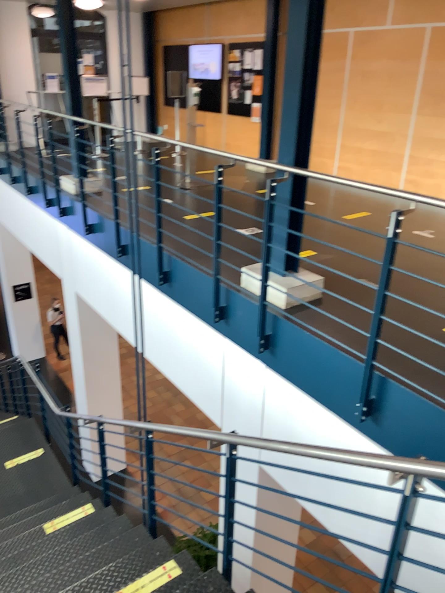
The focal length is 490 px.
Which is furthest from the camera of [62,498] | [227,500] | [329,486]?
[62,498]

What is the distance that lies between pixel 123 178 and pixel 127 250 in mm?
421

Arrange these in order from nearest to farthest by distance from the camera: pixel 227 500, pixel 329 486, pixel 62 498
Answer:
pixel 227 500, pixel 329 486, pixel 62 498

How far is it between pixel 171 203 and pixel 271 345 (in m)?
1.42

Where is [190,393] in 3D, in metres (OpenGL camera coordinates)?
(-0.29, -0.97, -4.57)

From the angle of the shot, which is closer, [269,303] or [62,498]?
[269,303]

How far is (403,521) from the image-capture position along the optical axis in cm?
159

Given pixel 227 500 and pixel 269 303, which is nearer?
pixel 227 500

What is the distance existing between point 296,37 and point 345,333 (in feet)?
6.21

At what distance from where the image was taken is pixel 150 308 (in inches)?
183

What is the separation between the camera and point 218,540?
258 centimetres

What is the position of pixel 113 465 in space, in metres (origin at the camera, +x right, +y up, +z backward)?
(-0.85, -1.38, -3.83)

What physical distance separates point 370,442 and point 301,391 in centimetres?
55

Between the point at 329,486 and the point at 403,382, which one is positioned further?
the point at 329,486

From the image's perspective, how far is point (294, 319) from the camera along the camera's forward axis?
3242mm

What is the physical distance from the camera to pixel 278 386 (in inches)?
135

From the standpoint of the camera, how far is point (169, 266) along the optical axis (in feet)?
14.2

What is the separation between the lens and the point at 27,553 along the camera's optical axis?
357cm

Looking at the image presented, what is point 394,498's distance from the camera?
8.79 feet

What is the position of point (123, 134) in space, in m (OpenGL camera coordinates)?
(-0.52, 0.82, -2.58)

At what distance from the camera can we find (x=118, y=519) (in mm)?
3605

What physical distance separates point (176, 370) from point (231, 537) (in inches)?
88.5

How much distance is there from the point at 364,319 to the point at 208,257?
120cm
